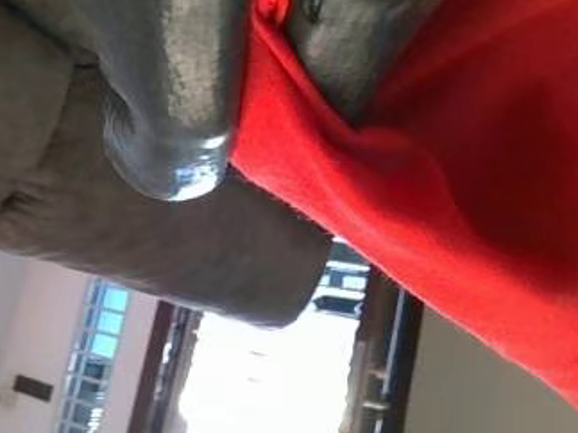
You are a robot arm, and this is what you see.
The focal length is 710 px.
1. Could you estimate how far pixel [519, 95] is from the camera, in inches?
3.9
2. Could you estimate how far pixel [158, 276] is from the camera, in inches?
36.0
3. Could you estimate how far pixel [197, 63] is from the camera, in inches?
2.3
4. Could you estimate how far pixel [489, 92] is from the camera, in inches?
3.7
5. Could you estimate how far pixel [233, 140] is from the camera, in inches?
2.8
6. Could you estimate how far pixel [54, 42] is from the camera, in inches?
27.6
